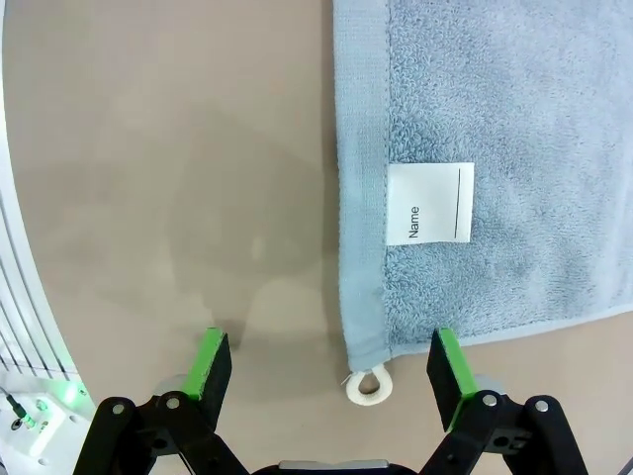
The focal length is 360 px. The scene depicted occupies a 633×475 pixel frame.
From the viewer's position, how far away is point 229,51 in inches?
4.11

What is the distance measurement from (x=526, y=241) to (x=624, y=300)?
105 mm

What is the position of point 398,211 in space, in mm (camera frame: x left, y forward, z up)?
(-29, 129, 12)

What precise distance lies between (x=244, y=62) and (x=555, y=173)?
0.130 metres

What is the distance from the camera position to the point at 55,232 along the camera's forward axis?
12.3 centimetres

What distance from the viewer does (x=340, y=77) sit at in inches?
4.31

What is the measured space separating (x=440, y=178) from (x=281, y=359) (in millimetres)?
101

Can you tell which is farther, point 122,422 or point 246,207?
point 246,207

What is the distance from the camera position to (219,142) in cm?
11.6

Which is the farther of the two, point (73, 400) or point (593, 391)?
point (73, 400)

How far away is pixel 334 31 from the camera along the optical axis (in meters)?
0.103

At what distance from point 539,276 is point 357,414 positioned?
114mm

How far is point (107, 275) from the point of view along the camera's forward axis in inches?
5.19

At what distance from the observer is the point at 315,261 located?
5.34 inches

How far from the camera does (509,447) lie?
84 mm

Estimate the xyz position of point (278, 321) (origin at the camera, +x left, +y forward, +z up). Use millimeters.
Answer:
(17, 145, -31)

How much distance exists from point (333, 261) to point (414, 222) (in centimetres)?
3.4

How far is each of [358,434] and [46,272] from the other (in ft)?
0.586

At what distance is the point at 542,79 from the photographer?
112 millimetres

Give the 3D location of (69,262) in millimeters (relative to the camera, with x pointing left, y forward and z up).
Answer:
(107, 128, -8)

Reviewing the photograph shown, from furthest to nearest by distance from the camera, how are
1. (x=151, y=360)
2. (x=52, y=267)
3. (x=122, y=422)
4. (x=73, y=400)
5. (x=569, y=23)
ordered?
(x=73, y=400), (x=151, y=360), (x=52, y=267), (x=569, y=23), (x=122, y=422)

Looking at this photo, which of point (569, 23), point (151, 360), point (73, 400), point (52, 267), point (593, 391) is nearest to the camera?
point (569, 23)
